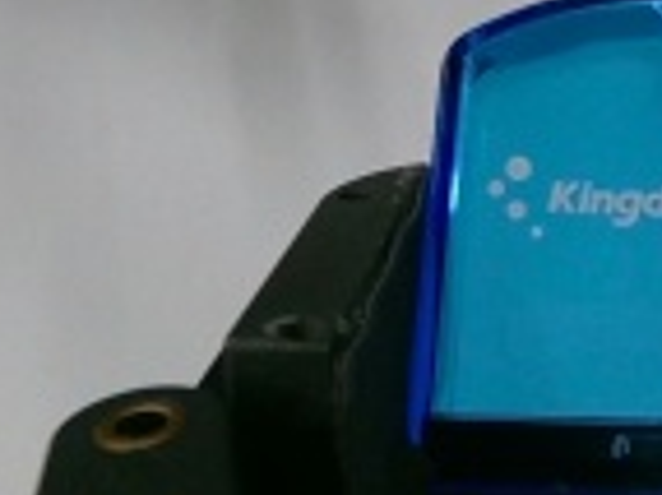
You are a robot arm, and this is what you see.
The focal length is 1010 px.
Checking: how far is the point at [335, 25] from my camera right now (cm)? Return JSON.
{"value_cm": 29.9}
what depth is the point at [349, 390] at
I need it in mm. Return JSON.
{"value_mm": 70}
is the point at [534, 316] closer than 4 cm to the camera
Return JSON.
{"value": false}
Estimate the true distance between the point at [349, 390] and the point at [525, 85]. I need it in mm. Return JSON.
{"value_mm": 32}
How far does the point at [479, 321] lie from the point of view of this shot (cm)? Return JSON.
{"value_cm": 8.5}
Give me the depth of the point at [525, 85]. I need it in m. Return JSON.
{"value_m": 0.085}
